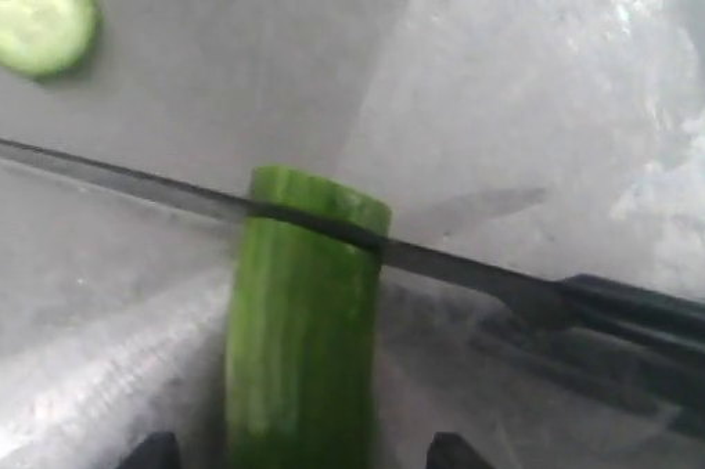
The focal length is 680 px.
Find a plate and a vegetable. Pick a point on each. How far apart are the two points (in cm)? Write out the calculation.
Plate: at (22, 346), depth ~ 11.9 cm
Vegetable: at (306, 458), depth ~ 10.7 cm
Offset in the image plane ~ 5.2 cm
Depth offset = 11.9 - 10.7 = 1.2 cm
Distance = sqrt(offset in the image plane**2 + depth offset**2) = sqrt(5.2**2 + 1.2**2) = 5.3 cm
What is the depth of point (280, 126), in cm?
13.2
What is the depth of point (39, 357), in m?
0.119
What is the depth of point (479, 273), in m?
0.140
